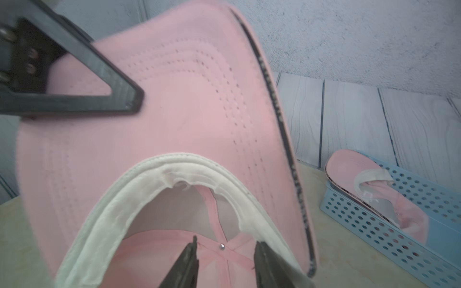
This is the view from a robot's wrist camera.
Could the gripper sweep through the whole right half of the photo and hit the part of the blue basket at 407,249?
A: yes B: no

A

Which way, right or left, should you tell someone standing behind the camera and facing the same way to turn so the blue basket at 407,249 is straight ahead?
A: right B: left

A

